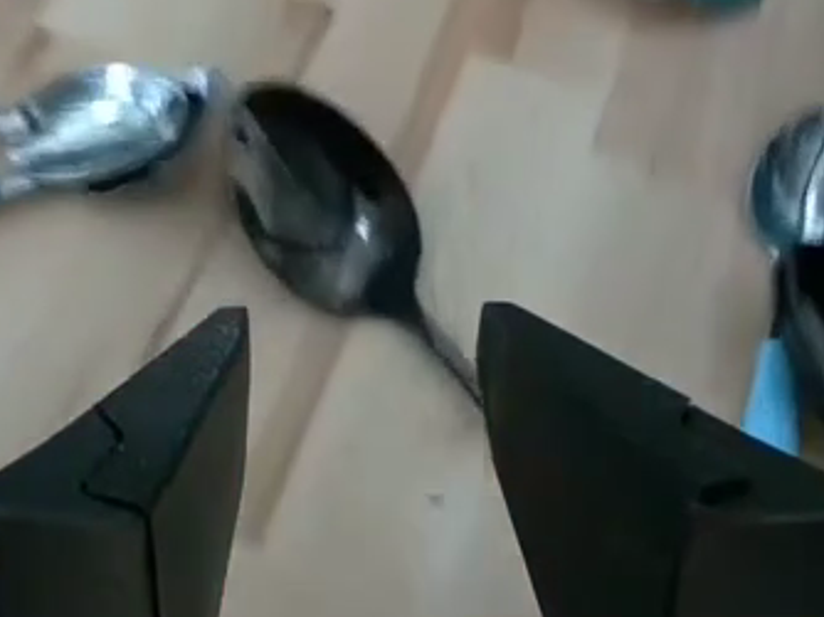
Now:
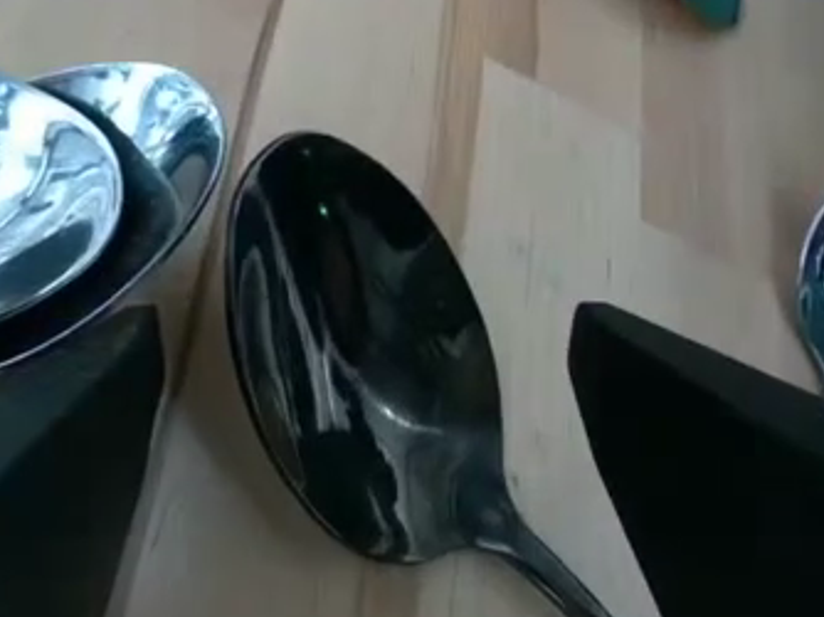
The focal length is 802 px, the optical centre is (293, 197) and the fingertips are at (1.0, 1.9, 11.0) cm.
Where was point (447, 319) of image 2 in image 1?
[367, 184]
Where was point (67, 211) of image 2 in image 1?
[164, 125]
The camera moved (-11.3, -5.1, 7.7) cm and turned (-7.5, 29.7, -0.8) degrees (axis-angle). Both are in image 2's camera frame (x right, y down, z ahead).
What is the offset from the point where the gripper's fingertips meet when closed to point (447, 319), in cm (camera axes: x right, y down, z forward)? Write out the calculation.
Same point in image 1: (367, 184)
Lens distortion: small
With the camera's turn undone = (367, 184) rotated by (7.5, -29.7, 0.8) degrees = (-73, 67)
Disparity in x = -73 - 447 = -520 px
Pixels from centre = -73 - 293 = -366 px
Depth = (focal length * move right - pixels from centre * move ahead) / disparity = (802 * (-11.3) - (-366) * 7.7) / (-520) = (-9062.6 - (-2818.2)) / (-520) = -6244.4 / (-520) = 12.0 cm
Right of the camera = (x - centre x) * depth / focal length = (447 - 293) * 12.0 / 802 = 2.3 cm
Down from the camera = (y - centre y) * depth / focal length = (319 - 197) * 12.0 / 802 = 1.8 cm
From the fingertips = (right, down, depth) - fingertips = (2.3, 1.8, 12.0) - (1.0, 1.9, 11.0) = (1.3, -0.1, 1.0) cm
Would the fingertips close on that exact spot? maybe
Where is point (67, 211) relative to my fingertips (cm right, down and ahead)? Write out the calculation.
Same point in image 1: (164, 125)
Lens distortion: small
With the camera's turn undone = (164, 125) rotated by (7.5, -29.7, 0.8) degrees = (-362, -26)
Disparity in x = -362 - 67 = -429 px
Pixels from centre = -362 - 293 = -655 px
Depth = (focal length * move right - pixels from centre * move ahead) / disparity = (802 * (-11.3) - (-655) * 7.7) / (-429) = (-9062.6 - (-5043.5)) / (-429) = -4019.1 / (-429) = 9.4 cm
Right of the camera = (x - centre x) * depth / focal length = (67 - 293) * 9.4 / 802 = -2.6 cm
Down from the camera = (y - centre y) * depth / focal length = (211 - 197) * 9.4 / 802 = 0.2 cm
From the fingertips = (right, down, depth) - fingertips = (-2.6, 0.2, 9.4) - (1.0, 1.9, 11.0) = (-3.6, -1.7, -1.6) cm
Would the fingertips close on that exact spot? no
